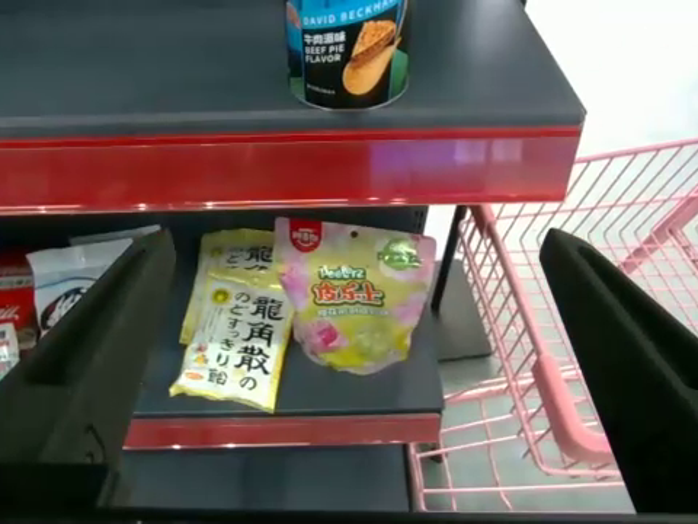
Tell me how much more distant the surface at <245, 313> is than the surface at <479, 160>.
Roughly 0.36 m.

How far from the camera would you say the surface at <476, 95> is?
Roughly 0.26 m.

Taking depth into account, what's the distance between the surface at <189, 293> and the surface at <320, 494>?
Roughly 0.50 m.

What is the distance between the camera and the surface at <320, 32>?
Roughly 0.23 m.

What is the Euclidean distance between the surface at <476, 95> and the surface at <553, 171>?
Roughly 0.06 m.

